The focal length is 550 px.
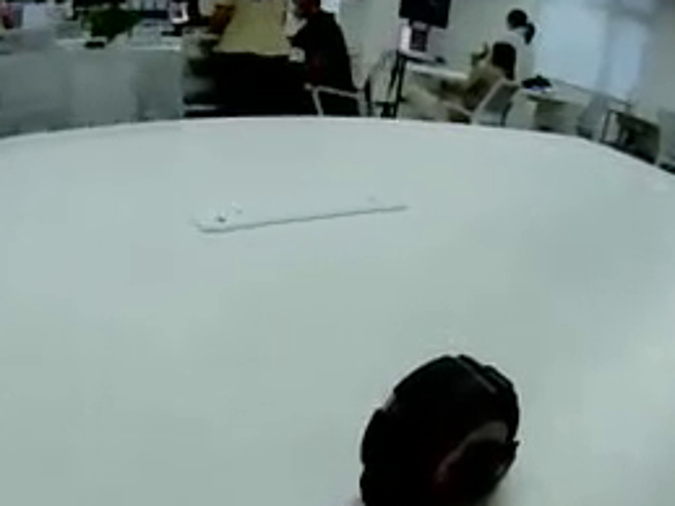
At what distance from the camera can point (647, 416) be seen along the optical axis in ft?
1.18

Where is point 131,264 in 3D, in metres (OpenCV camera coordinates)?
(-0.190, 0.008, 0.487)

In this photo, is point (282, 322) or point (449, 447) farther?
point (282, 322)

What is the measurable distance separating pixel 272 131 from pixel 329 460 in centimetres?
81.2

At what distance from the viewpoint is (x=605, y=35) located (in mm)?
5841

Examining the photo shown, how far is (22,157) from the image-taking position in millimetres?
784

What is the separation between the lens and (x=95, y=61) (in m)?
1.10

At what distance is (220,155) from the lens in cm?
84.5

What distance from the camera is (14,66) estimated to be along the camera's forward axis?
3.427 ft

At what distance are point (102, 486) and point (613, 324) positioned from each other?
46.1 centimetres

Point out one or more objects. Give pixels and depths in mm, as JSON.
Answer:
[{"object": "tape measure", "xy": [439, 439], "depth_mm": 247}]

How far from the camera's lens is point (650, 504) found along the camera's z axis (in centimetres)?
27.8

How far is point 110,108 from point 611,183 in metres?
1.08

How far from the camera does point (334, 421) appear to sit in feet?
1.08

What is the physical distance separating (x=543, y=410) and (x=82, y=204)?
0.54 metres

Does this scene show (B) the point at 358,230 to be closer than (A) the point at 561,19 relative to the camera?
Yes

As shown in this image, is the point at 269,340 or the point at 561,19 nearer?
the point at 269,340

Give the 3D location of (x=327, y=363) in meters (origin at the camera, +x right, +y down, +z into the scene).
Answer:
(-0.008, 0.078, 0.385)
